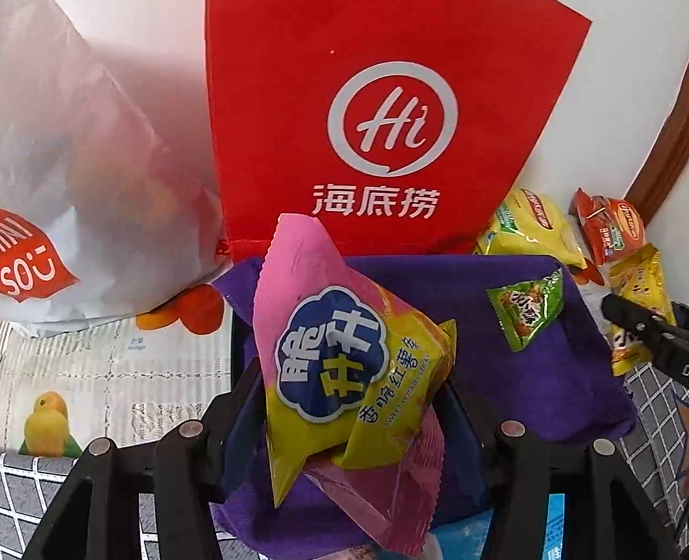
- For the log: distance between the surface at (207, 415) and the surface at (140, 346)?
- My estimate is 0.198 meters.
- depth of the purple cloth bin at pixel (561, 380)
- Its depth is about 0.252 meters.
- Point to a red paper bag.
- (384, 122)
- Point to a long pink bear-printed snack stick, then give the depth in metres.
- I don't see any long pink bear-printed snack stick in this image.
